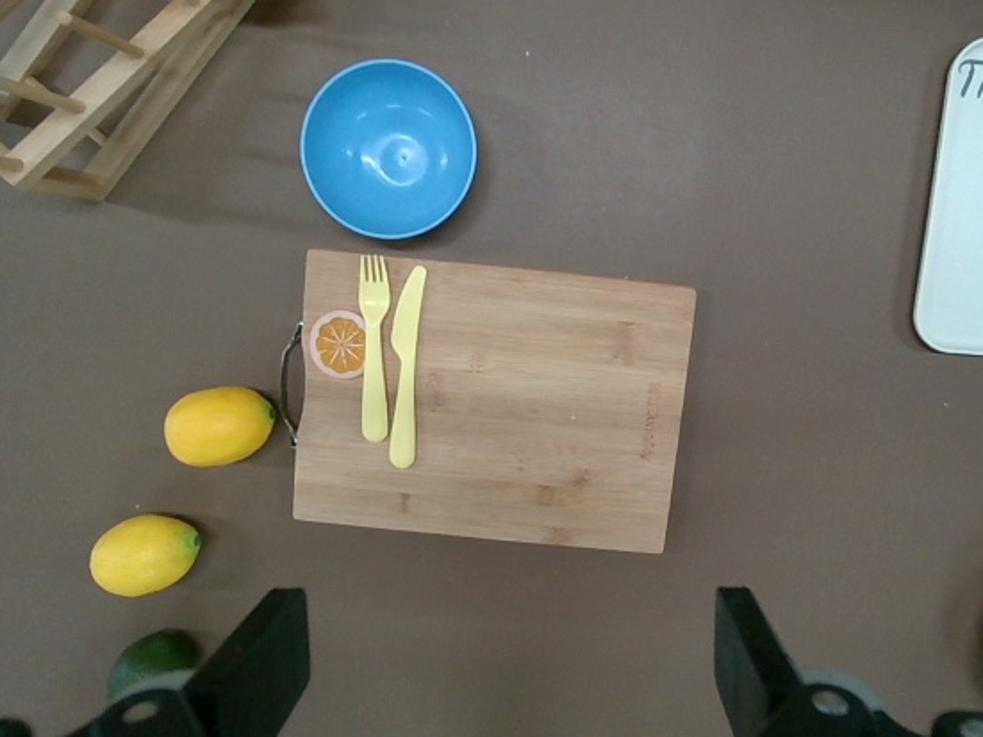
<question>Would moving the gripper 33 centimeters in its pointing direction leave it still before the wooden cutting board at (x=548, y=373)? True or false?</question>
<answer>True</answer>
